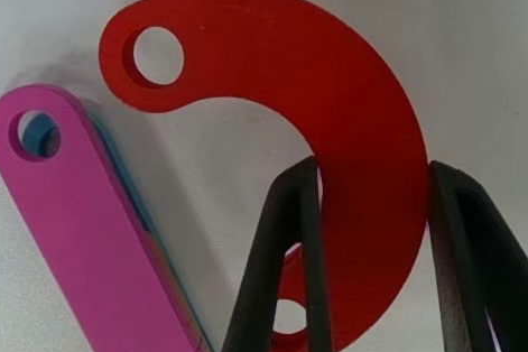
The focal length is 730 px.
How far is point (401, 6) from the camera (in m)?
0.14
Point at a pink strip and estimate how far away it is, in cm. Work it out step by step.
Position in the image: (105, 266)
Edge pixels: (69, 302), (162, 253)
Size in pixels = √((162 - 69)² + (302 - 253)²) = 105 px
True size ≈ 2.1 cm
Distance = focal length × true size / size in pixels = 730 × 2.1 / 105 = 14.6 cm
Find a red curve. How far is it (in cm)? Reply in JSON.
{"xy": [332, 156], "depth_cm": 12.7}
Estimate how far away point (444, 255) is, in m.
0.11
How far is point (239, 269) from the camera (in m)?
0.15
